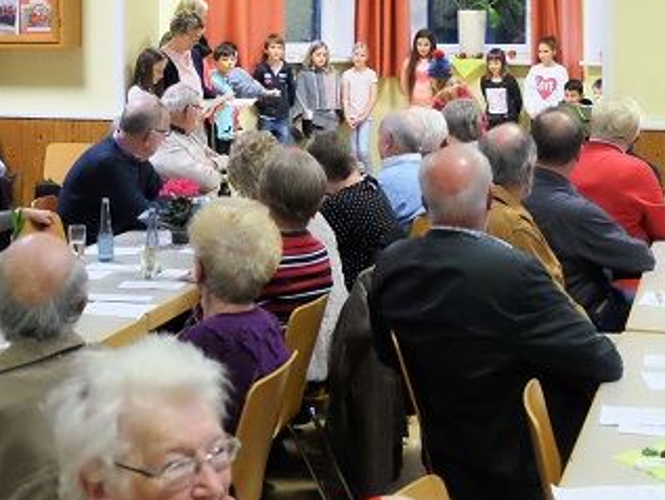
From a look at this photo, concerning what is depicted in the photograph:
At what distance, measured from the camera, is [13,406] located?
296 cm

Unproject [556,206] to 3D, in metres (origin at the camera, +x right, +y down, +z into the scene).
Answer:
(0.82, -0.16, 5.77)

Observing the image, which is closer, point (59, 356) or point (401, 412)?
point (59, 356)

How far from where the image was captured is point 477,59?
13607 mm

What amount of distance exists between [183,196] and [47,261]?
3.35 meters

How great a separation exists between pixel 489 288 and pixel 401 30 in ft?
33.5

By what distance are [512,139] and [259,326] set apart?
161 cm

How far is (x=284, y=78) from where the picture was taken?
13.2m

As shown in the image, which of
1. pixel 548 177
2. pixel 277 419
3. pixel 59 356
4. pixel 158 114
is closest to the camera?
pixel 59 356

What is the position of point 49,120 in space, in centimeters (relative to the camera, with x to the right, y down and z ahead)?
(-200, -91, 1103)

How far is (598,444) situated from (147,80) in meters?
7.24

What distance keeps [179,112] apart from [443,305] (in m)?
4.10

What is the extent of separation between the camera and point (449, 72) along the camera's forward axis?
1311 centimetres

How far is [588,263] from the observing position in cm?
578

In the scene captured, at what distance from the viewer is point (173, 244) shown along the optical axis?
21.3 feet

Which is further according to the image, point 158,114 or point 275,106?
point 275,106

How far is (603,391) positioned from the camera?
391cm

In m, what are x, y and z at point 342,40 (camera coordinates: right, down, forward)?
(0.09, -1.90, 14.28)

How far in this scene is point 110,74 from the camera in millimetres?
10991

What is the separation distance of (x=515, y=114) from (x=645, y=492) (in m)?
9.95

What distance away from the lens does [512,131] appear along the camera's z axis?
5383 mm

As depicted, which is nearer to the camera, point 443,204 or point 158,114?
point 443,204

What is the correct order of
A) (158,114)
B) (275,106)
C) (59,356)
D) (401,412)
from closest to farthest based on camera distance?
(59,356) → (401,412) → (158,114) → (275,106)
